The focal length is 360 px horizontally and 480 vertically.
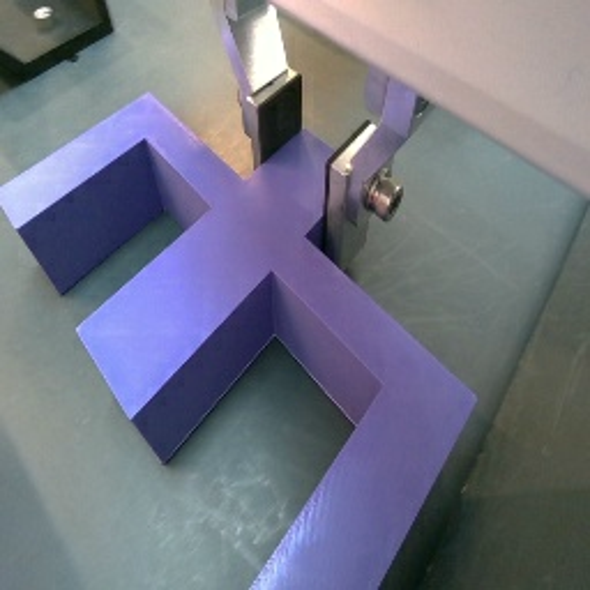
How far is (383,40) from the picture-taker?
7.0cm

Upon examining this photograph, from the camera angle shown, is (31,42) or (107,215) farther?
(31,42)

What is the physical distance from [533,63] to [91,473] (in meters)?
0.139

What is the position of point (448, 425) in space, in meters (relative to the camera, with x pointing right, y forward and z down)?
(0.044, 0.097, 0.027)

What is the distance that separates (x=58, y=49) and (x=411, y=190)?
8.56 inches

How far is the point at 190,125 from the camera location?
19.5 cm

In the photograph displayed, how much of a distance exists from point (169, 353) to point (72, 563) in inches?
2.12

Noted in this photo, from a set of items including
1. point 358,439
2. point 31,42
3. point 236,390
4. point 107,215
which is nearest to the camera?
point 358,439

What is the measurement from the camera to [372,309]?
11.5 centimetres

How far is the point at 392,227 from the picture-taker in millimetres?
164

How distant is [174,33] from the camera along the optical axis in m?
0.237

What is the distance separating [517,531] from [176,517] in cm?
9.5

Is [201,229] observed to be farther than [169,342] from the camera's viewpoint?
Yes

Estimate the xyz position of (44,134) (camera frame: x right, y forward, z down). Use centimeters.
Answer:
(-13.1, 19.1, -6.4)

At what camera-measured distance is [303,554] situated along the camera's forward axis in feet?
0.278

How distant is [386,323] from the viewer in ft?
0.369

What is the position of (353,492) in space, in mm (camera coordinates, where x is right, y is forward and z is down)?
(17, 91, 38)

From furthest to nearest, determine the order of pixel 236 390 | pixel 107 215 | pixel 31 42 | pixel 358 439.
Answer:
pixel 31 42, pixel 107 215, pixel 236 390, pixel 358 439

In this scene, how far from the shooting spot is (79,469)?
0.117 meters

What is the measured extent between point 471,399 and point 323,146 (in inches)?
3.86

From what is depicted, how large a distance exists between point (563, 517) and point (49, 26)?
12.14 inches

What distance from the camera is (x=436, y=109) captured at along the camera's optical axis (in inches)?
8.01

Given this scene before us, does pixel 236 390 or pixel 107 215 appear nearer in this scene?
pixel 236 390
